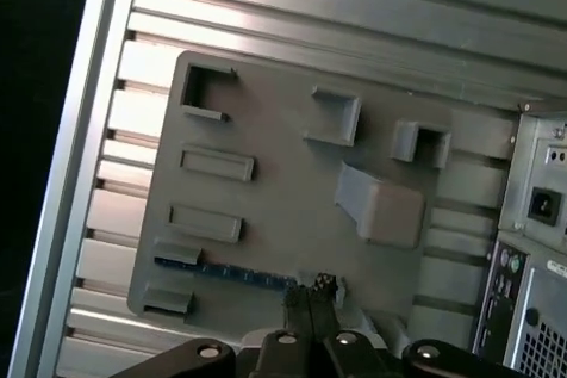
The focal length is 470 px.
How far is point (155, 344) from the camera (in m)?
0.369
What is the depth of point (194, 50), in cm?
37.4
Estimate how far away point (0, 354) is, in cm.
114.5
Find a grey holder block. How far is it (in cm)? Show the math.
Location: (386, 210)
Endpoints: (367, 239), (388, 183)
Size in the image = √((388 - 367)² + (239 - 183)²) = 60 px
Real size ≈ 2.9 cm
Depth = focal length · real size / size in the image = 470 · 2.9 / 60 = 22.7 cm
